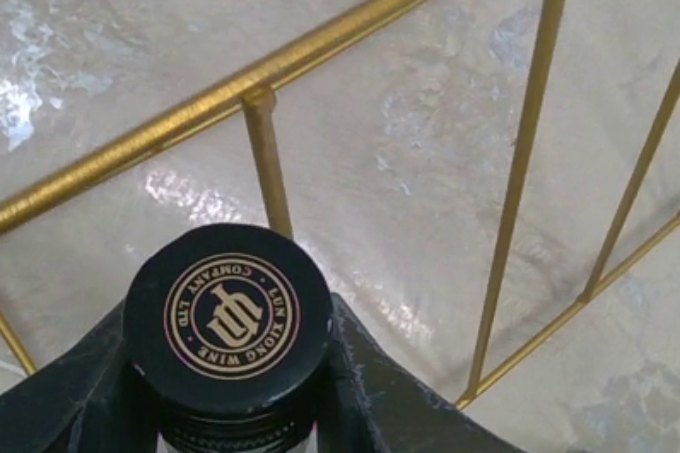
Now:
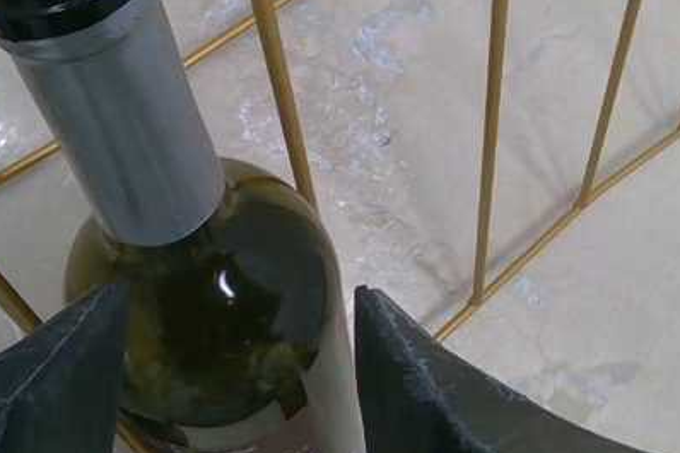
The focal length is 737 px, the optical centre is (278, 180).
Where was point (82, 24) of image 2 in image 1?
moved
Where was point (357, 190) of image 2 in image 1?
[486, 187]
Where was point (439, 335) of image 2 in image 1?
[553, 331]
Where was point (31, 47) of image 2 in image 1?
moved
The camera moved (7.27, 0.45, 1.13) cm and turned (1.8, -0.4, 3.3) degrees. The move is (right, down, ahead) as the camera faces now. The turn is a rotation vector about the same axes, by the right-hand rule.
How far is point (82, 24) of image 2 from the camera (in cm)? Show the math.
Same point in image 1: it moved, so can't triangulate
Estimated depth ≈ 11.2 cm
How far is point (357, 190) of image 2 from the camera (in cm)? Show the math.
Same point in image 1: (486, 187)
Lens distortion: small
Corrected for the turn = (486, 187) rotated by (-1.8, 0.4, -3.3) degrees = (492, 198)
Disparity in x = 492 - 357 = 135 px
Pixels from centre = 492 - 278 = 214 px
Depth = (focal length × move right - pixels from centre × move ahead) / disparity = (737 × 7.27 - 214 × 1.13) / 135 = (5357.99 - 241.82) / 135 = 5116.17 / 135 = 37.9 cm
